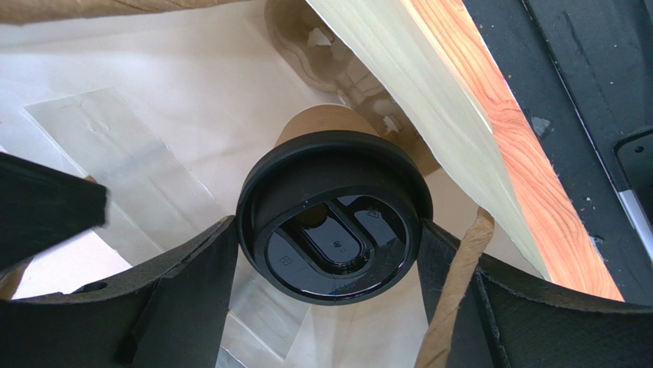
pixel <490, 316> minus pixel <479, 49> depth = -211 millimetres.
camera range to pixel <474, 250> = 98 millimetres.
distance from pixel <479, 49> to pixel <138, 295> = 317 millimetres.
